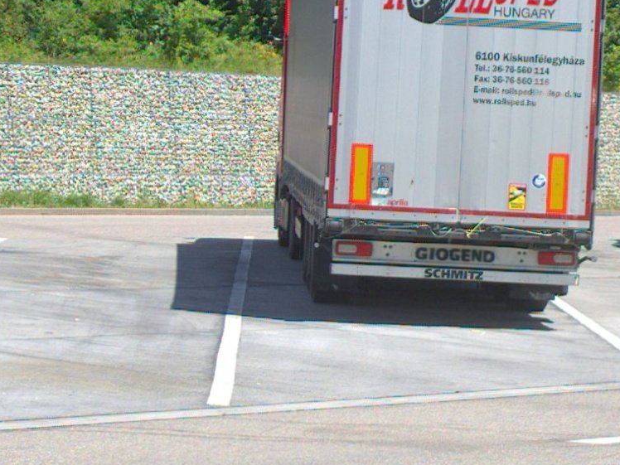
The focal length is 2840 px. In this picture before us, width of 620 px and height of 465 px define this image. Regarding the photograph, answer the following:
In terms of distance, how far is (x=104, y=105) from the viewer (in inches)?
2087

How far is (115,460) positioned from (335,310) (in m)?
13.0

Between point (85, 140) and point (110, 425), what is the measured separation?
35.2m

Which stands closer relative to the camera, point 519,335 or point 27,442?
point 27,442

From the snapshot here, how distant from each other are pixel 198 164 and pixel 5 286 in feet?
82.0

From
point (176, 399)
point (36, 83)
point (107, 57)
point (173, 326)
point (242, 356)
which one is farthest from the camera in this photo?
point (107, 57)

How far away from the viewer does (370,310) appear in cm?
2832

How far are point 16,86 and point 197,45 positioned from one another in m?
7.44

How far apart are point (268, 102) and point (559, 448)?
40.2 m

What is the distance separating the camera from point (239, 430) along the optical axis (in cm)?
1713

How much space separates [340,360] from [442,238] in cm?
704

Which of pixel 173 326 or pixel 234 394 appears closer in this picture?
pixel 234 394

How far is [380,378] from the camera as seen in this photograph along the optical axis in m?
21.4

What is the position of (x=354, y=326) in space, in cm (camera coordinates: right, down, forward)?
(41, 86, 2615)

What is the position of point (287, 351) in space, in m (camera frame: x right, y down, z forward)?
(-0.19, 0.97, 23.15)

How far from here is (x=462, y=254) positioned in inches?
1061

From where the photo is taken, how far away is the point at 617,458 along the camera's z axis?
611 inches

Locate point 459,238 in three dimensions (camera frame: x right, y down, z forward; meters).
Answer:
(1.59, 0.06, 30.20)

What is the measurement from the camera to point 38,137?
51.7 m

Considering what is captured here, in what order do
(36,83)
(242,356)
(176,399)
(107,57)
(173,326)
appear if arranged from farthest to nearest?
(107,57)
(36,83)
(173,326)
(242,356)
(176,399)

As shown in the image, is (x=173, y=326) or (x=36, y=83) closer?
(x=173, y=326)

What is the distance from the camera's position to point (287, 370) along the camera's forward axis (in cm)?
2173

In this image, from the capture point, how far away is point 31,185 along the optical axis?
51381 mm
